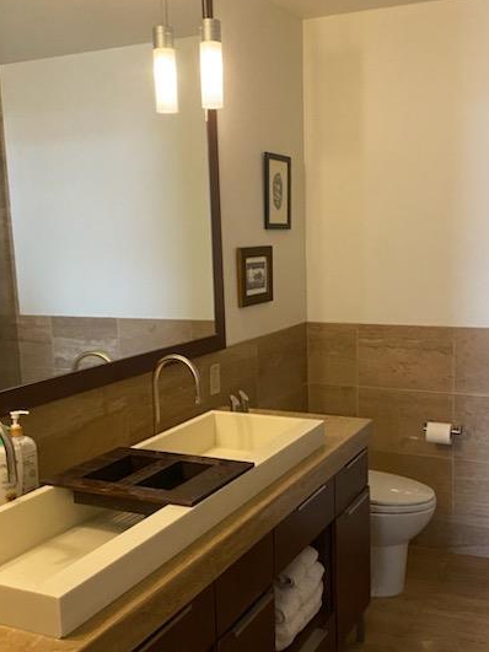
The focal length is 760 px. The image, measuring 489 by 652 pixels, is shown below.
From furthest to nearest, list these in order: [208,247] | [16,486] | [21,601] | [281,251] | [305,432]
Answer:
[281,251]
[208,247]
[305,432]
[16,486]
[21,601]

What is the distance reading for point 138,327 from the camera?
2445mm

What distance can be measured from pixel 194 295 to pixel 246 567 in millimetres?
1124

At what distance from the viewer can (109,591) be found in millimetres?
1415

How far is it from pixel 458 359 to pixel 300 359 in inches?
28.5

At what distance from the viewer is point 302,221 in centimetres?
352

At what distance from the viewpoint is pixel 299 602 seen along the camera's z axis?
217 cm

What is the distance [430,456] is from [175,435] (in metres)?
1.51

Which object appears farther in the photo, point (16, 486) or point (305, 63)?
point (305, 63)

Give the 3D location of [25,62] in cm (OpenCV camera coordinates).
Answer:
(-58, -70, 207)

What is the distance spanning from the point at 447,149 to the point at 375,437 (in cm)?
134

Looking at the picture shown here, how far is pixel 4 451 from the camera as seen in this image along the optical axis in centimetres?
172

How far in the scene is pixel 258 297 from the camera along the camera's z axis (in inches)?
121

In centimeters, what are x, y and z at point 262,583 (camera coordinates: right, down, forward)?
(5, 66, 192)

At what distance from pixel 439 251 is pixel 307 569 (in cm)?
163

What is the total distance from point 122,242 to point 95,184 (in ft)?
0.68

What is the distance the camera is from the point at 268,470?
203 centimetres

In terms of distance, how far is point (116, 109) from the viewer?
2.40 meters

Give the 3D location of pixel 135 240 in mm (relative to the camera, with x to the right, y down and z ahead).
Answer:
(-351, -277, 2487)

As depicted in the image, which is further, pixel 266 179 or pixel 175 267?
pixel 266 179

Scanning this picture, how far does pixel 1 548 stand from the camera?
67.6 inches

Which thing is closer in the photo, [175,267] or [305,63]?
[175,267]

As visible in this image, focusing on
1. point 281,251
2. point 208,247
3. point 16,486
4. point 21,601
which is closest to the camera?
point 21,601
